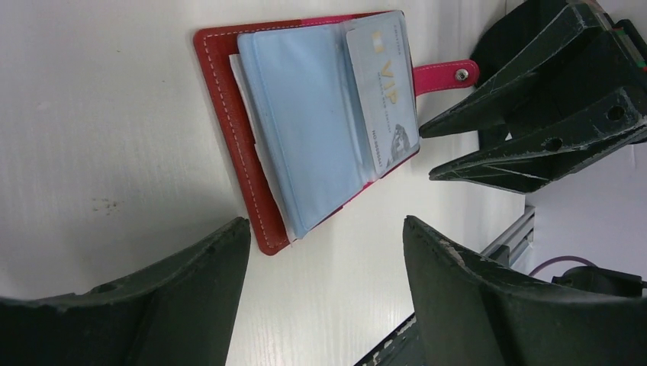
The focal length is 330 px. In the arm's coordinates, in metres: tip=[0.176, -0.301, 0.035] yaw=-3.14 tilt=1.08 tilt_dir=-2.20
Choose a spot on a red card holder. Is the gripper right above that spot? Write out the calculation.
Red card holder: pixel (214, 40)
Where the gripper would land: (296, 219)
Error right in the picture ≈ -0.038 m
Error up in the picture ≈ 0.078 m
Picture right, in the arm's axes = (cos(yaw), sin(yaw)) = (cos(-3.14), sin(-3.14)) = (-1.000, -0.002)
Picture up, in the arm's axes = (-sin(yaw), cos(yaw)) = (0.002, -1.000)
Move = error right × picture right + error up × picture up = -0.038 × (-1.000, -0.002) + 0.078 × (0.002, -1.000) = (0.038, -0.078) m
Goal = tip + move = (0.176, -0.301) + (0.038, -0.078) = (0.214, -0.379) m
Distance to move = √(0.038² + (-0.078)²) = 0.087 m
Lined up (within 0.02 m)? 0.087 ≥ 0.02, so no
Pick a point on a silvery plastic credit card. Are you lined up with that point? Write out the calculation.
Silvery plastic credit card: pixel (381, 59)
Where the gripper would land: (296, 219)
Error right in the picture ≈ 0.066 m
Error up in the picture ≈ 0.090 m
Picture right, in the arm's axes = (cos(yaw), sin(yaw)) = (cos(-3.14), sin(-3.14)) = (-1.000, -0.002)
Picture up, in the arm's axes = (-sin(yaw), cos(yaw)) = (0.002, -1.000)
Move = error right × picture right + error up × picture up = 0.066 × (-1.000, -0.002) + 0.090 × (0.002, -1.000) = (-0.066, -0.090) m
Goal = tip + move = (0.176, -0.301) + (-0.066, -0.090) = (0.110, -0.391) m
Distance to move = √((-0.066)² + (-0.090)²) = 0.112 m
Lined up (within 0.02 m)? 0.112 ≥ 0.02, so no
